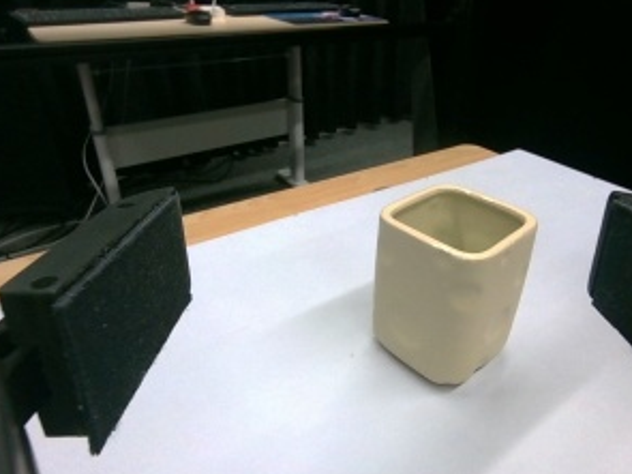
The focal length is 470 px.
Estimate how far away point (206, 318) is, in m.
0.370
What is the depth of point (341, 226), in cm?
50.6
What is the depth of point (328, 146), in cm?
255.0
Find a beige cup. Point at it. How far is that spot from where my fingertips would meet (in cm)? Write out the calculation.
Where the fingertips would meet: at (397, 240), depth ≈ 11.2 cm
Beige cup: at (480, 234), depth ≈ 33.3 cm
Ahead = object depth - fingertip depth = 33.3 - 11.2 = 22.1 cm
Right of the fingertips ≈ 8.0 cm
Down from the fingertips ≈ 0.0 cm
Total distance = √(ahead² + right² + down²) = √(22.1² + 8.0² + 0.0²) = 23.5 cm
